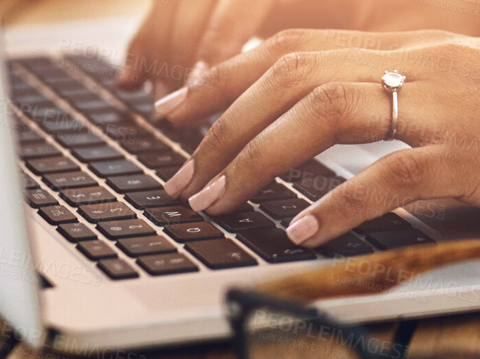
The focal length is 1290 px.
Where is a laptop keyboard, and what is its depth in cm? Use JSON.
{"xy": [132, 167], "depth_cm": 44.8}
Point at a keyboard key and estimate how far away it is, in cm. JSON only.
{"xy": [274, 245], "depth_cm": 38.0}
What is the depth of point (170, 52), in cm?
56.2
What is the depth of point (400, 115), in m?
0.413
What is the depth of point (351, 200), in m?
0.375
